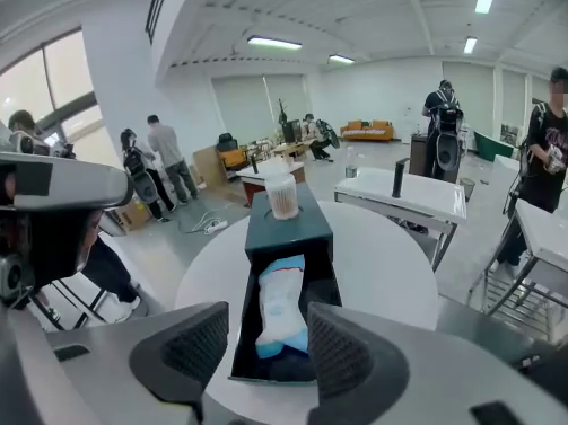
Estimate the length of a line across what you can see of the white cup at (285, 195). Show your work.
Physical span ≈ 5.3 cm
Edges: (269, 199), (296, 193)
Span in pixels = √((296 - 269)² + (199 - 193)²) = 28 px
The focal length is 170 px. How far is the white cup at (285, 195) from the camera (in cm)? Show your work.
Depth = focal length × physical span / span in pixels = 170 × 5.3 / 28 = 32.2 cm
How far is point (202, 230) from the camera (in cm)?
225.8
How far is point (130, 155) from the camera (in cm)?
218.4
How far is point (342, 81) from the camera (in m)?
4.772
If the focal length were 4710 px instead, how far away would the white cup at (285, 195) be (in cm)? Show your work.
Depth = focal length × physical span / span in pixels = 4710 × 5.3 / 28 = 891.5 cm
